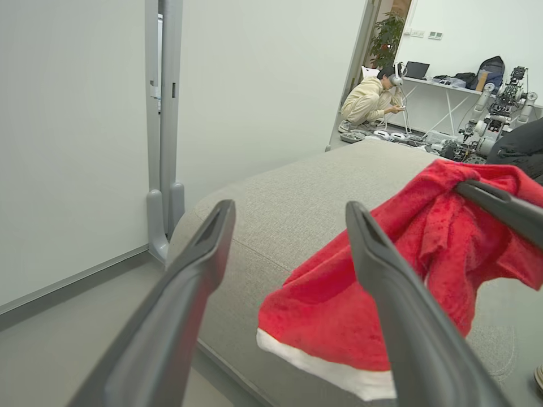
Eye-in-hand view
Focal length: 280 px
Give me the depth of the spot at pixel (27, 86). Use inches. 17.2 in
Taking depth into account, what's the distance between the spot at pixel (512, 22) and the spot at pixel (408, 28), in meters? 1.207 m
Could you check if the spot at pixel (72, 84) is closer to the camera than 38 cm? nope
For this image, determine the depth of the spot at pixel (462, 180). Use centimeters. 16.1 cm
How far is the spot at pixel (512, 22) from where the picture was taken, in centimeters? 280.1 cm
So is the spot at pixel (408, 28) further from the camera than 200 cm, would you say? yep
